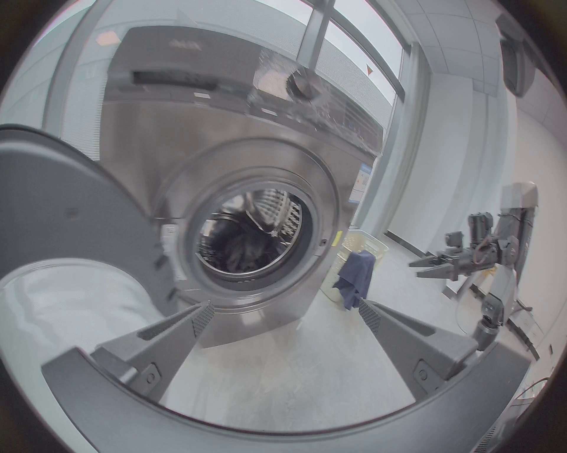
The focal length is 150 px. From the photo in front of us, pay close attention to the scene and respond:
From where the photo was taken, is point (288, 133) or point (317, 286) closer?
point (288, 133)

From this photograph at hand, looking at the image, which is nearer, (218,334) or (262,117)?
(262,117)

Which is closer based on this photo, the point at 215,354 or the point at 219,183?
the point at 219,183

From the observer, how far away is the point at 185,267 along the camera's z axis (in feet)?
0.868

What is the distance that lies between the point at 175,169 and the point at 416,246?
9.331 feet

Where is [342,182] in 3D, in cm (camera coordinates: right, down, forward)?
(14.2, -10.5, 35.0)

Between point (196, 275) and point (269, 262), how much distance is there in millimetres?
260

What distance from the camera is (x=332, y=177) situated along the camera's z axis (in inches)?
12.93

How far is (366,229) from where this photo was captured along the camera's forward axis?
186.4cm

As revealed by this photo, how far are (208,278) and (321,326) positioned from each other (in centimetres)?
62.0

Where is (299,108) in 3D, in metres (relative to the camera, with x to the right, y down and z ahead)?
(0.026, -0.189, 0.208)

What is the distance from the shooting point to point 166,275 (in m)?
0.199

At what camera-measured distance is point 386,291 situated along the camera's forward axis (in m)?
0.989

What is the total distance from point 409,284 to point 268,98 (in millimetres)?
1684

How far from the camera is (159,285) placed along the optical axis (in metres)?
0.180

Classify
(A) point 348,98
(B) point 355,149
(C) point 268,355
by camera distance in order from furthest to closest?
(C) point 268,355, (B) point 355,149, (A) point 348,98

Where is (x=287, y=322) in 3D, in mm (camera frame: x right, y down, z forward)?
(17, 425, 609)

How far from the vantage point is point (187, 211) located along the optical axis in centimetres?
22.4

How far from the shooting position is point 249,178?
0.247 metres

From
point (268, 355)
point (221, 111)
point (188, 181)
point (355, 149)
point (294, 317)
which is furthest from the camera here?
point (294, 317)

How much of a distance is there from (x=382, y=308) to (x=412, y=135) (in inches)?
91.71

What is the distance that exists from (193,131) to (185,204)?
0.367 ft

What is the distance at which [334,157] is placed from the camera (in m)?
0.299
